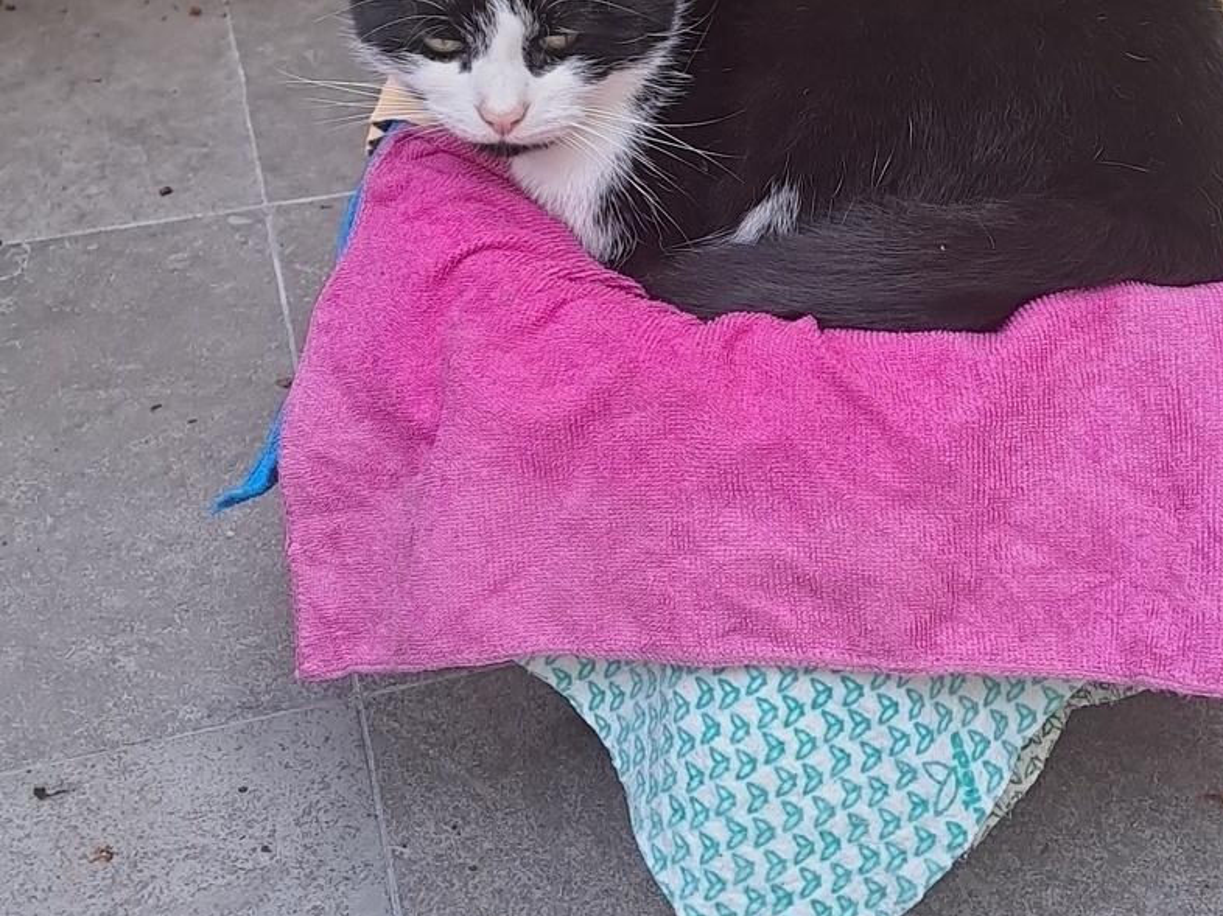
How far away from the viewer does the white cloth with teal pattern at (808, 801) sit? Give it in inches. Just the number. 34.7
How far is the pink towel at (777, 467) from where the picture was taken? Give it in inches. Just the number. 36.1
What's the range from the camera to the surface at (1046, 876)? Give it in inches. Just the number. 38.1
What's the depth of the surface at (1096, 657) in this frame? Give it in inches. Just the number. 35.1
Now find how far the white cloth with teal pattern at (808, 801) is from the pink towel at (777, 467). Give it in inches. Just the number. 4.9
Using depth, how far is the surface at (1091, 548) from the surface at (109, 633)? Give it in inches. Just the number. 17.9
